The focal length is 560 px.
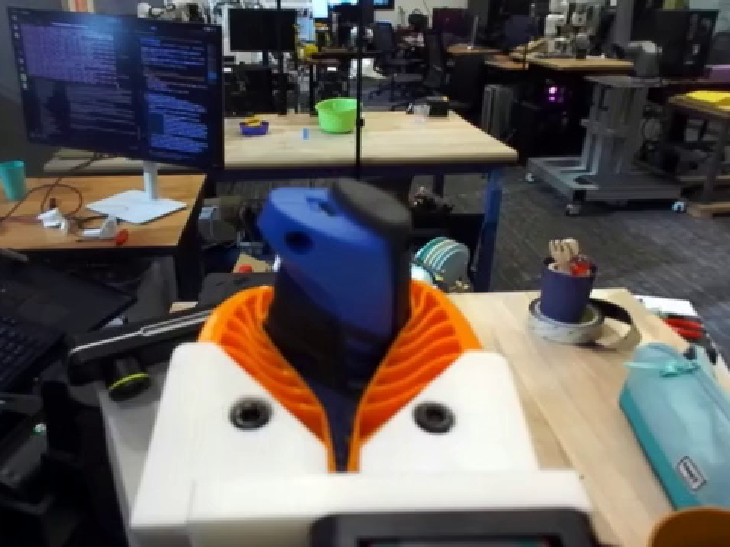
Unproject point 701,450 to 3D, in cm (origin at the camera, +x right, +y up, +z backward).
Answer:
(29.5, -15.6, -51.3)

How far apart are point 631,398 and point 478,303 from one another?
307 millimetres

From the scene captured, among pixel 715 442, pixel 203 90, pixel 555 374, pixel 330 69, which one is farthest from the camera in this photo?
pixel 330 69

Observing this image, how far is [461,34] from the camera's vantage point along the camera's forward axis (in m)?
5.112

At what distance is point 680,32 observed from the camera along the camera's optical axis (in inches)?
156.65

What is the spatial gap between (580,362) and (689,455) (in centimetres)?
24.6

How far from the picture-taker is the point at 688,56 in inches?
158.25

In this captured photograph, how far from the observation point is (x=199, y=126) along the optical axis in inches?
53.81

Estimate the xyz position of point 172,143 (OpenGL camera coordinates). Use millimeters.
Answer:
(-499, 338, -1406)

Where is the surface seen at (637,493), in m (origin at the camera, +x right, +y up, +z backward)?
(0.266, -0.216, -0.569)

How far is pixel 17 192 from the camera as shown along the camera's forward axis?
5.319 feet

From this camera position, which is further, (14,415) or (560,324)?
(560,324)

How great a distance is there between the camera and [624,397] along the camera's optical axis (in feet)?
2.147

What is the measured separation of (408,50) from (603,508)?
17.105ft

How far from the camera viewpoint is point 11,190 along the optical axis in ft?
5.289

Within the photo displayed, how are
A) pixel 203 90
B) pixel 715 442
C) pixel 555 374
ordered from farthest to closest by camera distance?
1. pixel 203 90
2. pixel 555 374
3. pixel 715 442

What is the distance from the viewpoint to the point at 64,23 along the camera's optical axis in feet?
4.426

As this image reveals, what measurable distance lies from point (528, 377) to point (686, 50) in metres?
4.189

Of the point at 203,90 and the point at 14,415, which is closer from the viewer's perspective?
the point at 14,415

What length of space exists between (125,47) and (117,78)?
8.1cm

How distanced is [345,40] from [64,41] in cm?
368.3

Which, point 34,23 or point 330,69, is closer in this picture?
point 34,23

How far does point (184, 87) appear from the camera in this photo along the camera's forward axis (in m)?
1.334
